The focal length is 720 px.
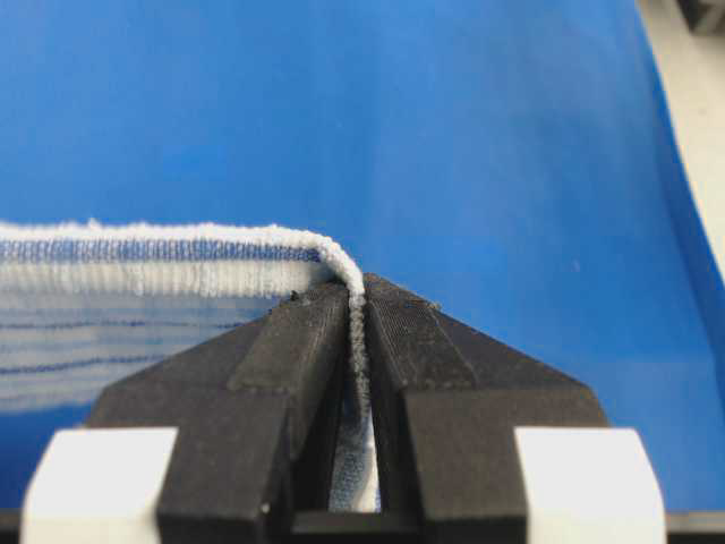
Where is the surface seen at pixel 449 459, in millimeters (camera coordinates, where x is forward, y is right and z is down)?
(79, 11, 21)

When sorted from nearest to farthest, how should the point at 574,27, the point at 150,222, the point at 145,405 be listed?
the point at 145,405, the point at 150,222, the point at 574,27

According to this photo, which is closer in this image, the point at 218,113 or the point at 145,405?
the point at 145,405

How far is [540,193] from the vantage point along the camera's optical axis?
1.206 feet

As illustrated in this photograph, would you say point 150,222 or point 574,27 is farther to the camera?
point 574,27

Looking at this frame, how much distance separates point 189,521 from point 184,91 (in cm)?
30.9

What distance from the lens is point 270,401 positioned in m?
0.090

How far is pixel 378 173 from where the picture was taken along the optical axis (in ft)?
1.158

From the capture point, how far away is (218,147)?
34.1 cm

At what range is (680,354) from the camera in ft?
1.122

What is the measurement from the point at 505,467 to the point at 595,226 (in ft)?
1.021

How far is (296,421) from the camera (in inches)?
3.64

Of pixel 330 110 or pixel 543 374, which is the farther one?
pixel 330 110

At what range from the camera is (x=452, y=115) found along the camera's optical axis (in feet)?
1.243

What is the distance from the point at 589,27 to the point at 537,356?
0.218m

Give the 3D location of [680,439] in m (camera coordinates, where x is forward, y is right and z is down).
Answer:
(0.322, 0.148, 0.077)

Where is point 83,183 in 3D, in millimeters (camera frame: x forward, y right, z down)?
(319, -118, -37)

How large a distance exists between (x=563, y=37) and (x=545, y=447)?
39.0 cm

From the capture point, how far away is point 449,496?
7.4 cm

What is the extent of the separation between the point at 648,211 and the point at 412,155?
128 mm

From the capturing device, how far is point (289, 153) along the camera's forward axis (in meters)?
0.348

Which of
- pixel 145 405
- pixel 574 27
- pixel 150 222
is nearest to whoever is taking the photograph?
pixel 145 405

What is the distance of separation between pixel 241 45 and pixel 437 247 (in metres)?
0.146
